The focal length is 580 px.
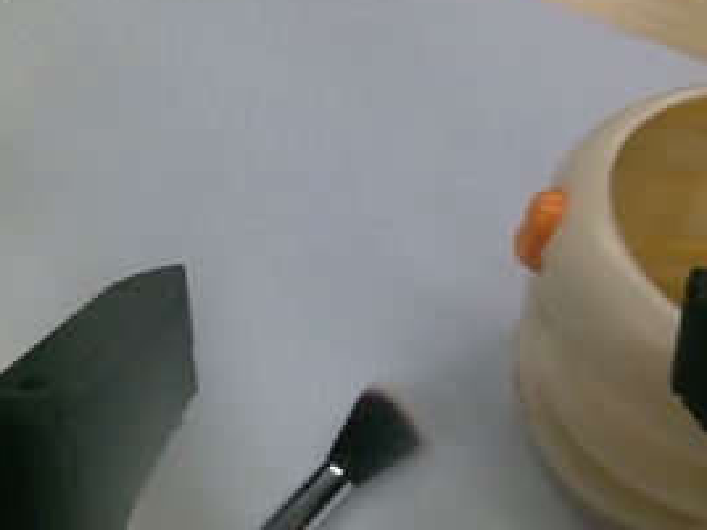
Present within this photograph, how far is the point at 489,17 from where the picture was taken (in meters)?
0.330

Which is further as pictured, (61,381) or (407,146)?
(407,146)

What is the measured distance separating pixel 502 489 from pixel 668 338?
0.098 m

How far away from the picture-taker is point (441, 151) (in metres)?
0.273

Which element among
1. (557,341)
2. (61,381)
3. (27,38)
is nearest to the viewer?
(61,381)

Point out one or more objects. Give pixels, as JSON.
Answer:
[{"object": "holder", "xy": [668, 323]}]

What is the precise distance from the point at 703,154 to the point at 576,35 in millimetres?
186

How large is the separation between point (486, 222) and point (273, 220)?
0.096 m

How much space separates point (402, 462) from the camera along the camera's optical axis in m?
0.194

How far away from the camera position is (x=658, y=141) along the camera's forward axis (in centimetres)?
14.6

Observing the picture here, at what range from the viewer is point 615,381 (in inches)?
4.74

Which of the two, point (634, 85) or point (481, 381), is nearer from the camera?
point (481, 381)

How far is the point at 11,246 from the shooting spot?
0.274 meters

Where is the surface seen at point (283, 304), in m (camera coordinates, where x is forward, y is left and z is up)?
(0.236, 0.028, -0.016)

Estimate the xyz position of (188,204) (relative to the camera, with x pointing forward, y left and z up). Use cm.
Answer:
(27.5, 7.8, 2.9)

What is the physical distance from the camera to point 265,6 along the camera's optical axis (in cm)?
36.5

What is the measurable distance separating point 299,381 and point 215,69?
0.673 ft

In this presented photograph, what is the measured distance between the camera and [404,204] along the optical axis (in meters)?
0.258
